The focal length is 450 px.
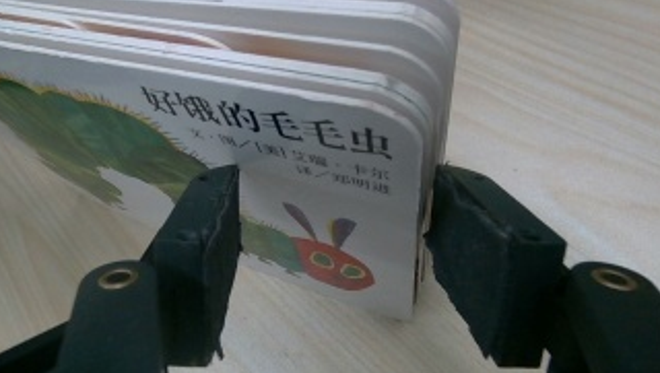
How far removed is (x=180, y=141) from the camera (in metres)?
0.097

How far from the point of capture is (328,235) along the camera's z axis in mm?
113

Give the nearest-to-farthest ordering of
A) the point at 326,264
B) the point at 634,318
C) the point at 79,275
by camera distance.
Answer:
1. the point at 634,318
2. the point at 326,264
3. the point at 79,275

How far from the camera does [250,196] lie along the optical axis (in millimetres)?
113

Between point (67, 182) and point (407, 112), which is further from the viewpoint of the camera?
point (67, 182)

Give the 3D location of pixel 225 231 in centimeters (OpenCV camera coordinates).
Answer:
(-1.9, 0.8, 8.0)

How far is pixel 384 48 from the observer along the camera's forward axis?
2.83 inches

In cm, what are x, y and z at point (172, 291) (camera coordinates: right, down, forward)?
(-2.5, 1.7, 7.0)

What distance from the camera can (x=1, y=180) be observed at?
245 millimetres

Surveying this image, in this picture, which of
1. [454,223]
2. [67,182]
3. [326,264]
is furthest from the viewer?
[67,182]

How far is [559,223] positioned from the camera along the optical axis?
0.603ft

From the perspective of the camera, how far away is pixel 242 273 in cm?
19.7

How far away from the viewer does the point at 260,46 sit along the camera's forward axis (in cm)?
7.7

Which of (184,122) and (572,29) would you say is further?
(572,29)

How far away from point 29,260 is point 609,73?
0.292m

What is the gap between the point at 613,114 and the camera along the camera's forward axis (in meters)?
0.200

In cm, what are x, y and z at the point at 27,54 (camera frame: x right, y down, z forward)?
(-6.4, -2.8, 8.9)

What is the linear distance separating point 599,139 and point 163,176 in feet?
0.578

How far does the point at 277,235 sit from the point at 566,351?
87 mm

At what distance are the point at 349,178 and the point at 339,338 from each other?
114mm

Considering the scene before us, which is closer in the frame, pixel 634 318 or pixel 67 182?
pixel 634 318

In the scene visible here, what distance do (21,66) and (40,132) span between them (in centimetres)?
7.0
